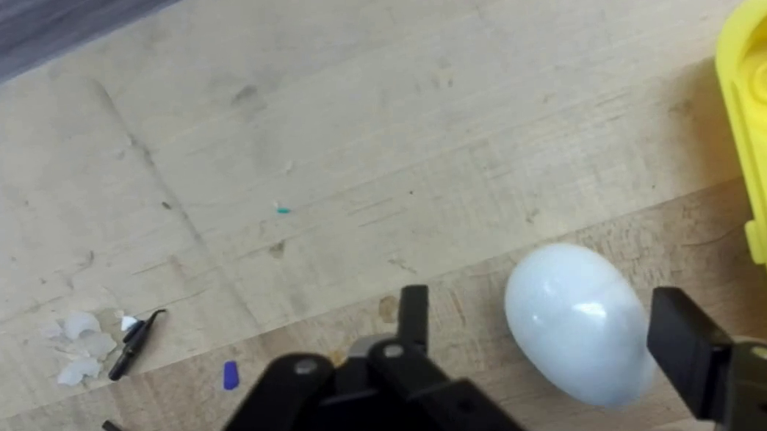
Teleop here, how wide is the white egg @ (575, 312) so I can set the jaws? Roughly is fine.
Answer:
Roughly 4 cm
